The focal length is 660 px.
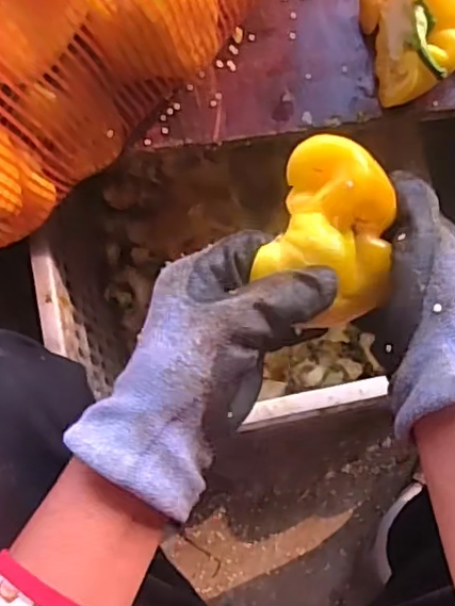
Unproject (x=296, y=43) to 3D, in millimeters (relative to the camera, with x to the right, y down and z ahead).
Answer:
(58, -200, 546)

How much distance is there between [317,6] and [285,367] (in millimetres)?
335

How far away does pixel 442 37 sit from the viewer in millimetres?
470

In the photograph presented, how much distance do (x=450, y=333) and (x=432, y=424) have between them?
49 mm

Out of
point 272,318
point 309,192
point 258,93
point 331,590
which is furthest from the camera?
point 331,590

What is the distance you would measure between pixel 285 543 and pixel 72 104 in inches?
22.73

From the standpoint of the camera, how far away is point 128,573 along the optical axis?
309 mm

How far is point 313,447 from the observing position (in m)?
0.816

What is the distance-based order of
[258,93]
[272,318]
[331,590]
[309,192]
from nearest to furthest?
1. [272,318]
2. [309,192]
3. [258,93]
4. [331,590]

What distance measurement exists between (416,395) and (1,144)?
278 millimetres

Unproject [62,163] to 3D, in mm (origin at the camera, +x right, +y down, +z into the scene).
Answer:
(-104, -87, 465)

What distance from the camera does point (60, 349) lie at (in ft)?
1.889

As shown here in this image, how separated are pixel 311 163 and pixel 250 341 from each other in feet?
0.326

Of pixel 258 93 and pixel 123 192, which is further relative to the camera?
pixel 123 192

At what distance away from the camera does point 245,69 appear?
0.541 metres

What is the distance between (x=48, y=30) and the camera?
0.394 m

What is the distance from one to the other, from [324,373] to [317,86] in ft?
0.898

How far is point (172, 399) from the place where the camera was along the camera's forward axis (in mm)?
294

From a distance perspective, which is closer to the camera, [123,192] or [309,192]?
[309,192]

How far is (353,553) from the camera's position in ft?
2.558

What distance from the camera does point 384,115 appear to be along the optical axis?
52.0cm

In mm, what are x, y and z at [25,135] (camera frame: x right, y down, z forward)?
(-117, -96, 429)

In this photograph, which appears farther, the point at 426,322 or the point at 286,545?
the point at 286,545
